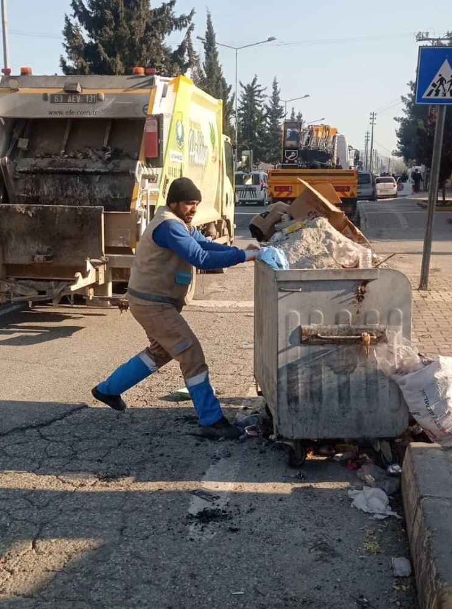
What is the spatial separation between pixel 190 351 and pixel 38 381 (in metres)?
1.80

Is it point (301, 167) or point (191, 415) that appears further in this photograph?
point (301, 167)

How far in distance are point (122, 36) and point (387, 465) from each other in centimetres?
2604

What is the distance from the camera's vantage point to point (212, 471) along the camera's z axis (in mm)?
4062

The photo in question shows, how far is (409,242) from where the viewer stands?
16.8 meters

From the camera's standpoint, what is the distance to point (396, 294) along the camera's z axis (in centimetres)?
394

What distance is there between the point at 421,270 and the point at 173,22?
2260cm

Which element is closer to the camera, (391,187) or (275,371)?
(275,371)

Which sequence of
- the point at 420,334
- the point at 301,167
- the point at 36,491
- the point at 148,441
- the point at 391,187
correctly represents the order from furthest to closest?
the point at 391,187, the point at 301,167, the point at 420,334, the point at 148,441, the point at 36,491

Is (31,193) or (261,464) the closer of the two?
(261,464)

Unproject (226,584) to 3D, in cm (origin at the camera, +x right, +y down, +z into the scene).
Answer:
(0, 116, 295)

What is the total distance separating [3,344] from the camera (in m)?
6.98

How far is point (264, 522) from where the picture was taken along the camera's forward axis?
137 inches

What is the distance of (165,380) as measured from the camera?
5.82 metres

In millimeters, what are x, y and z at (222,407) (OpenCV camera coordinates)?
(-29, 744, 5143)

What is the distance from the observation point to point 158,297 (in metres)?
4.55

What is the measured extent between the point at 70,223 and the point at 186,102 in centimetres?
241

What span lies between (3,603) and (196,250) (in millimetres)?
2272

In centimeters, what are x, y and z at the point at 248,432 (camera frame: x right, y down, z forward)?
(14, 81, 454)

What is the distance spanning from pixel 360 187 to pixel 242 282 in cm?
2683

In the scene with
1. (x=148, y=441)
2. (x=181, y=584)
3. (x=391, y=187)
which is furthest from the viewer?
(x=391, y=187)

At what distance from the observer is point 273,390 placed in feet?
13.2

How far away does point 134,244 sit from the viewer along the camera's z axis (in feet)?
24.4
